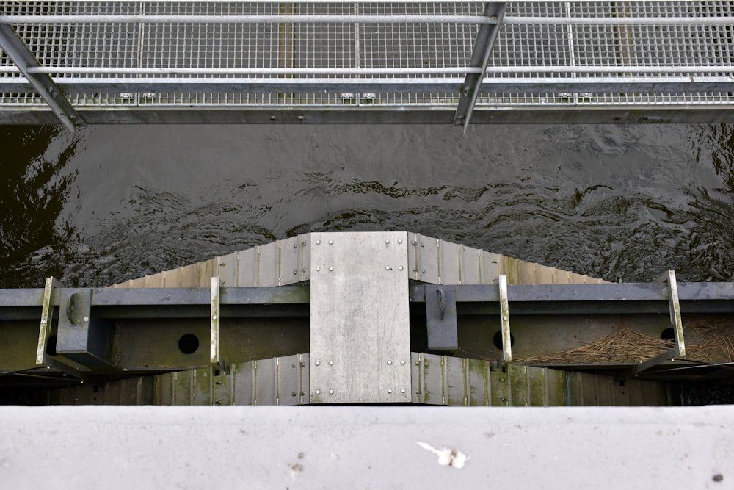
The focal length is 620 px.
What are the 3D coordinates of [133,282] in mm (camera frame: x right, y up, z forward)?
(-2571, -412, 6777)

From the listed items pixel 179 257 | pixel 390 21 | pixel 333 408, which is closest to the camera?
pixel 333 408

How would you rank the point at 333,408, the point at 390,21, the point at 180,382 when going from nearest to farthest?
the point at 333,408, the point at 390,21, the point at 180,382

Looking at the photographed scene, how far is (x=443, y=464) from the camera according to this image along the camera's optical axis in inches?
136

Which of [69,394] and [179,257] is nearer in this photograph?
[69,394]

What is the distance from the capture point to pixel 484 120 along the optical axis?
6.23m

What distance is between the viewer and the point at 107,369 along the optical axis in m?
6.19

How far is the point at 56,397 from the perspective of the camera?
7.13m

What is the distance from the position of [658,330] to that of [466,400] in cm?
224

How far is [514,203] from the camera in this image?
8.76m

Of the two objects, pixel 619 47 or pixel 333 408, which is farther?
pixel 619 47

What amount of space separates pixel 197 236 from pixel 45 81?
3.49 metres

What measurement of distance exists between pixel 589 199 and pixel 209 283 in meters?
5.44

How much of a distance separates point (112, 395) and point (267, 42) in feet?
14.4

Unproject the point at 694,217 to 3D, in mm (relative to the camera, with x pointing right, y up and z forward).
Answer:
(4686, 399, 8812)

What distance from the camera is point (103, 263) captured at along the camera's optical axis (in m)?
8.41

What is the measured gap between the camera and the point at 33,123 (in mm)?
6062

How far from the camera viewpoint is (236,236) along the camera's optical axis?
8625mm

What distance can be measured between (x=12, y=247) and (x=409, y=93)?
598 cm

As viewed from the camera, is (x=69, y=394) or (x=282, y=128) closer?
(x=69, y=394)

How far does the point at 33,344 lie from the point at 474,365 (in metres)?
4.39

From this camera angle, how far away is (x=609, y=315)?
6328 millimetres

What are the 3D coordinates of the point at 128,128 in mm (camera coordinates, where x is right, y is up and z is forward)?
(-3413, 1667, 8805)
